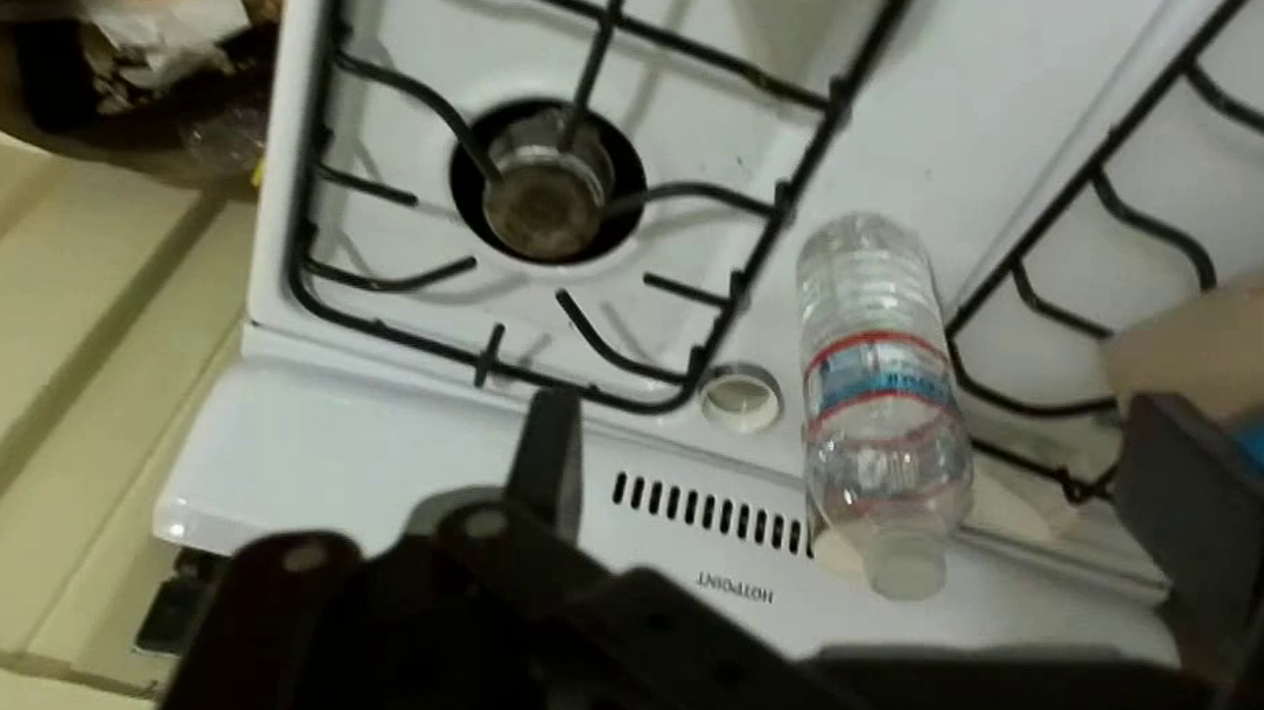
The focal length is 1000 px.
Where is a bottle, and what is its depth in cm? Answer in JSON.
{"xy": [884, 433], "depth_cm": 37.0}
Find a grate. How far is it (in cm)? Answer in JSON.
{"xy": [683, 505], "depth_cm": 57.9}
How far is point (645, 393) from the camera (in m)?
0.583
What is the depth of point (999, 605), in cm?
61.3
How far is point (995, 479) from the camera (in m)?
0.593
